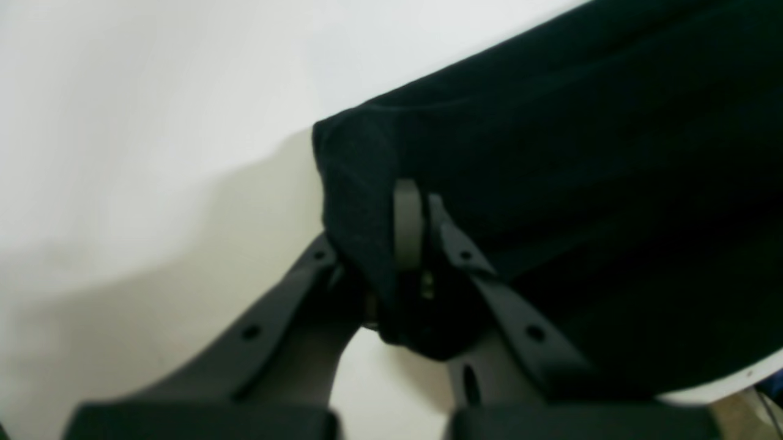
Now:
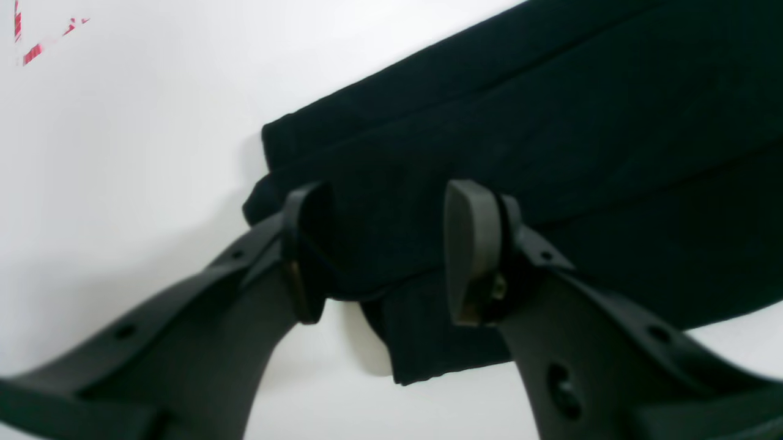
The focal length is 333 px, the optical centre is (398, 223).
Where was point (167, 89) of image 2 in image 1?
out of view
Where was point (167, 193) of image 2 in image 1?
[127, 83]
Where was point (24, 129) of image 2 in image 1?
out of view
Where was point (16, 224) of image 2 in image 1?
out of view
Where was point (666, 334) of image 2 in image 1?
on the gripper
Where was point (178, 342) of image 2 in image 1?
on the gripper
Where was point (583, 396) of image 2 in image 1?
on the gripper
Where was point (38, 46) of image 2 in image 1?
out of view
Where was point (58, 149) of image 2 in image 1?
out of view
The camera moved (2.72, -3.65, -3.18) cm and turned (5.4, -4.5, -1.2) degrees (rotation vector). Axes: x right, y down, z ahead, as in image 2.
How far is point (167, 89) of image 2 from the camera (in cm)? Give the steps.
Match in image 1: out of view, so can't triangulate
Estimated depth ≈ 20.3 cm
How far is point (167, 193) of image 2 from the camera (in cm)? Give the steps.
Match in image 1: (127, 83)
Lens distortion: small
With the camera's turn undone = (127, 83) rotated by (-5.4, 4.5, 1.2) degrees = (178, 120)
Disparity in y = 120 - 193 = -73 px
Pixels from centre = 120 - 223 = -103 px
Depth = (focal length × move down - pixels from centre × move ahead) / disparity = (333 × (-3.65) - (-103) × (-3.18)) / (-73) = (-1215.45 - 327.54) / (-73) = -1542.99 / (-73) = 21.1 cm
